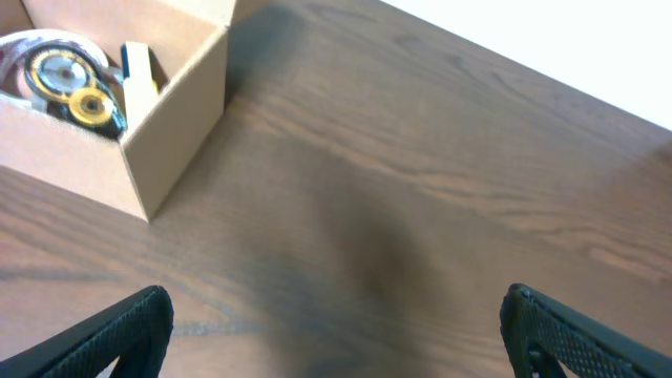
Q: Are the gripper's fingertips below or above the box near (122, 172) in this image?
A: In the image, the gripper's fingertips are below the box near (122, 172).
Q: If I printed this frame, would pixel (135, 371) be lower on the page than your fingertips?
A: Yes.
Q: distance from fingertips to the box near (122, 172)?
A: I'd put it at 0.176 metres.
